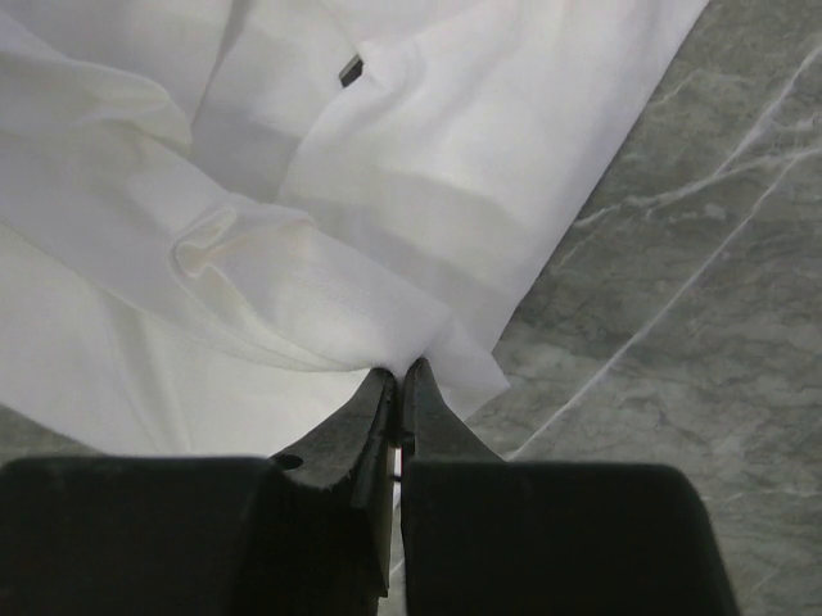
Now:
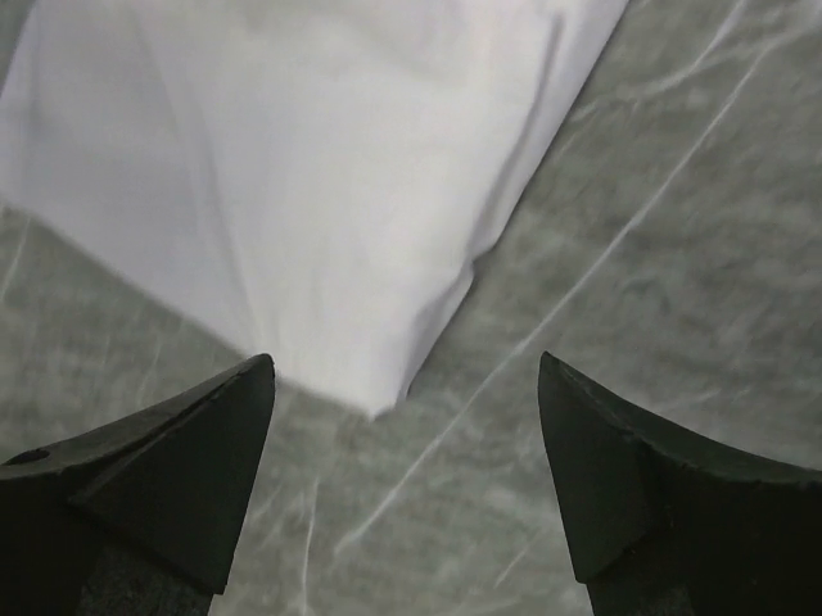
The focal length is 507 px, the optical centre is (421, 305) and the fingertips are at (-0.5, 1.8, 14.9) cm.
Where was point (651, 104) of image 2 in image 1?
[666, 211]
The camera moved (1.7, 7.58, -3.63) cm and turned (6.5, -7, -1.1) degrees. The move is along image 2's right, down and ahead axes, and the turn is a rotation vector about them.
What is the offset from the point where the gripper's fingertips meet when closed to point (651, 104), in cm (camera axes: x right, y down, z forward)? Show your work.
In image 1: (666, 211)
Lens distortion: small
Corrected for the turn = (666, 211) rotated by (-6.5, 7, 1.1) degrees = (745, 271)
Disparity in y = 271 - 104 = 167 px
Pixels from centre = 271 - 305 = -34 px
Depth = (focal length * move down - pixels from centre * move ahead) / disparity = (507 * 7.58 - (-34) * (-3.63)) / 167 = (3843.06 - 123.42) / 167 = 3719.64 / 167 = 22.3 cm
Right of the camera ≈ 10.3 cm
Down from the camera ≈ -9.0 cm
From the fingertips = (right, down, depth) - fingertips = (10.3, -9.0, 22.3) - (-0.5, 1.8, 14.9) = (10.8, -10.8, 7.4) cm
Between the fingers? no
